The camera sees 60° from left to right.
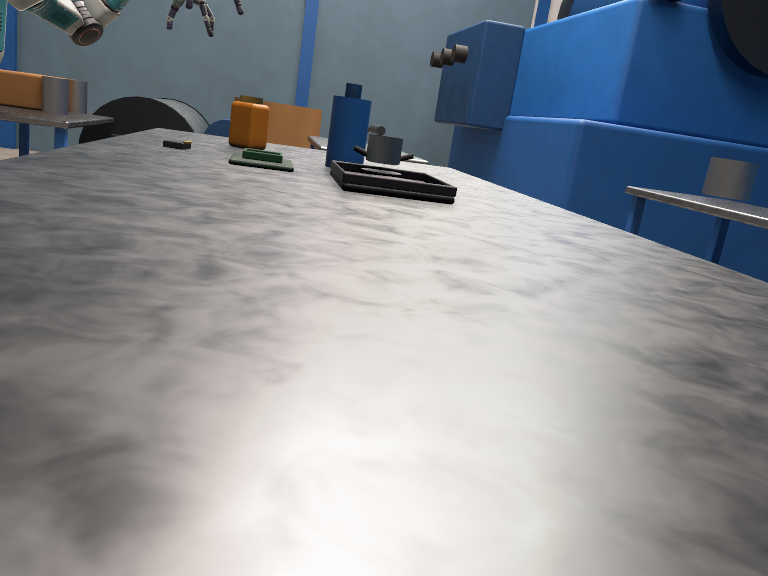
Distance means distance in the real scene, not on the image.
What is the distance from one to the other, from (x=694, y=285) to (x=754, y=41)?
17.308ft

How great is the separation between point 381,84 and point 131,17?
3166 mm

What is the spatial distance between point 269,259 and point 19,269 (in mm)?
206

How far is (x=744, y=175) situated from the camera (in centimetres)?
347.6

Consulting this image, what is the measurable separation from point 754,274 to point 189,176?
5313 millimetres

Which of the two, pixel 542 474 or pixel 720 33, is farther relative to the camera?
pixel 720 33

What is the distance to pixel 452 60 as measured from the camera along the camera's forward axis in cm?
630.9

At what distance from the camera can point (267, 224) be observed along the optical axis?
775mm

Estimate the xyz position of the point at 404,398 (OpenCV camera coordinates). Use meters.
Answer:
(0.011, 0.057, 0.342)

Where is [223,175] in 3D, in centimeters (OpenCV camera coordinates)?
(-29.0, -20.3, 119.3)

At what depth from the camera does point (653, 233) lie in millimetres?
5042

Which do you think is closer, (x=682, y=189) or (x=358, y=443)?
(x=358, y=443)

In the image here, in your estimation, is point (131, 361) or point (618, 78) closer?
point (131, 361)

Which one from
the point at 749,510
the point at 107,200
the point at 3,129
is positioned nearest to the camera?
the point at 749,510

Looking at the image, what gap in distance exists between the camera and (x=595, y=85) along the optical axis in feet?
18.35

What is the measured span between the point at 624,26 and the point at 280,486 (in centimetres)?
574.8

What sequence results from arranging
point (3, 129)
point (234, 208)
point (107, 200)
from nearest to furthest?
1. point (107, 200)
2. point (234, 208)
3. point (3, 129)

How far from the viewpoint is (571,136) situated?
15.822 ft

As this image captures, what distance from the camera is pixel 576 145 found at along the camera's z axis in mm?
4773

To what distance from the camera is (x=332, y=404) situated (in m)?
0.32

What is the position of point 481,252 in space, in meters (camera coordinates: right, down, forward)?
(0.118, -0.043, 0.800)

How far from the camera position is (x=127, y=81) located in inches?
322.69

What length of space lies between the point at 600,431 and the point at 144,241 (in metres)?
0.44
